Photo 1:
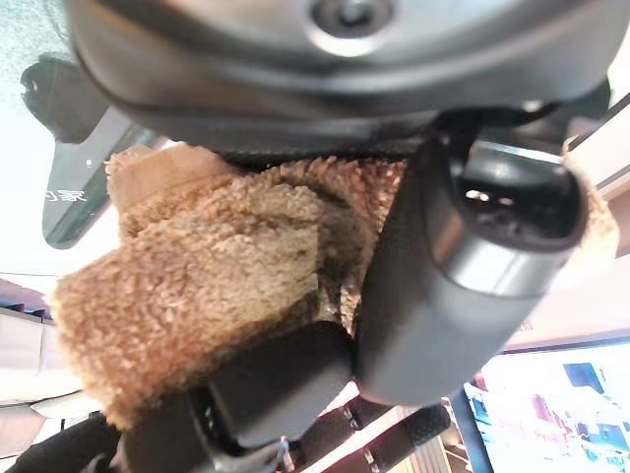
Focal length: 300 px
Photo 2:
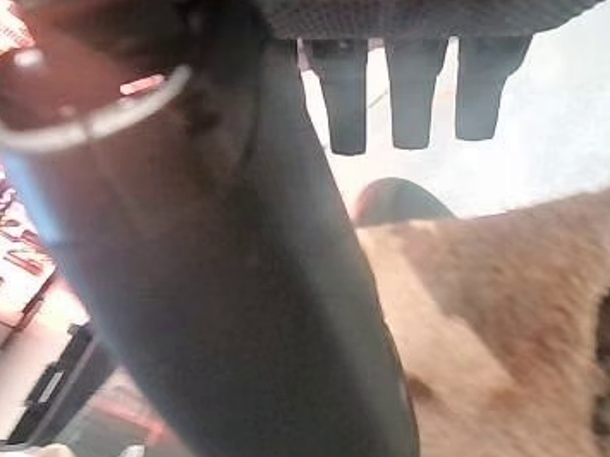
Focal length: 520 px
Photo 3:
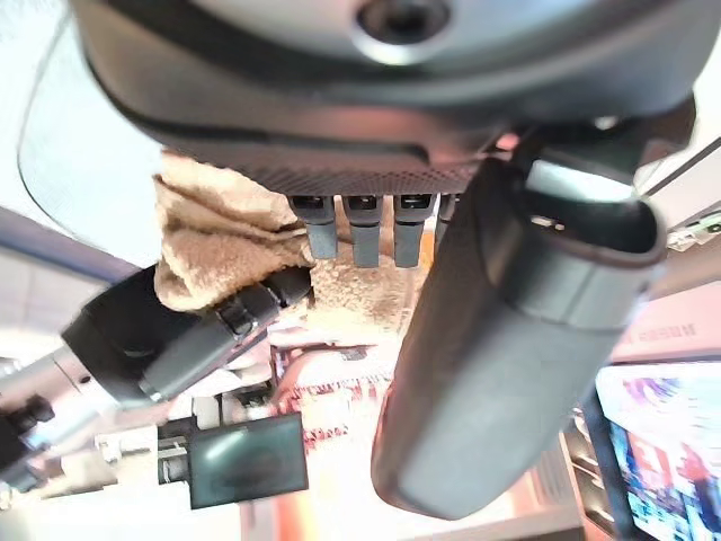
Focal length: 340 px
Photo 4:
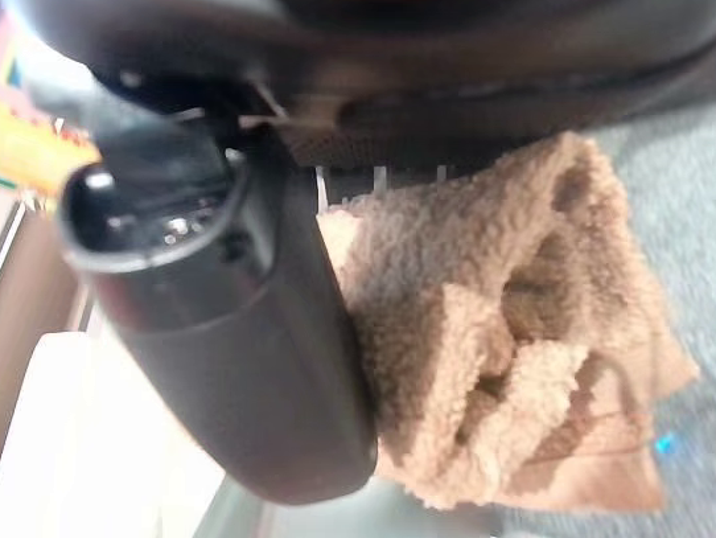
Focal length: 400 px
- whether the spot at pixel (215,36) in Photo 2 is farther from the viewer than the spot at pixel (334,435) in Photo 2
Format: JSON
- {"result": false}
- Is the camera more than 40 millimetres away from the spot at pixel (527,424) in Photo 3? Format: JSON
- {"result": true}
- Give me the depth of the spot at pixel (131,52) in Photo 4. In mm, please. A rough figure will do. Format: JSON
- {"result_mm": 51}
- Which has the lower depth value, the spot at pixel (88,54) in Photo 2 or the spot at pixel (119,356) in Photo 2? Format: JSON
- {"result": "spot at pixel (88,54) in Photo 2"}
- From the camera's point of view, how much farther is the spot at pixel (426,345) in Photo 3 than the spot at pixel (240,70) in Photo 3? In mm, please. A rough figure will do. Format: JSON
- {"result_mm": 24}
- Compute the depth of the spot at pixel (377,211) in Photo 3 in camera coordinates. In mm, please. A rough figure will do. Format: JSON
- {"result_mm": 137}
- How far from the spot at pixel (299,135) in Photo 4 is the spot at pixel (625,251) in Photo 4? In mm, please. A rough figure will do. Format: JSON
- {"result_mm": 68}
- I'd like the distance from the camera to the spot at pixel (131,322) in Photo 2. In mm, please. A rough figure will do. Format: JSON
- {"result_mm": 72}
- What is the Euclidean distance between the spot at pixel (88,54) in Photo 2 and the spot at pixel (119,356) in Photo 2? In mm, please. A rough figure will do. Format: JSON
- {"result_mm": 42}
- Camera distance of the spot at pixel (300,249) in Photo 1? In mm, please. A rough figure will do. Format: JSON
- {"result_mm": 81}
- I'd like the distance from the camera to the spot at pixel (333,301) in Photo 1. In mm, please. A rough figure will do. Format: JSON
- {"result_mm": 91}
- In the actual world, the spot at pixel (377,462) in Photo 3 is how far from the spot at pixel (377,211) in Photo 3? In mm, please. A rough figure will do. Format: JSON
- {"result_mm": 89}
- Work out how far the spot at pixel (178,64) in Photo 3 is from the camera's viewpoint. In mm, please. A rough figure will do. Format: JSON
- {"result_mm": 49}
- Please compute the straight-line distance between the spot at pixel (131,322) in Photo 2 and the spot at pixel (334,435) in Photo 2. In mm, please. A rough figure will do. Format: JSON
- {"result_mm": 40}
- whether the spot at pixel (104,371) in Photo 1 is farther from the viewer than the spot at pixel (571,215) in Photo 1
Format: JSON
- {"result": true}
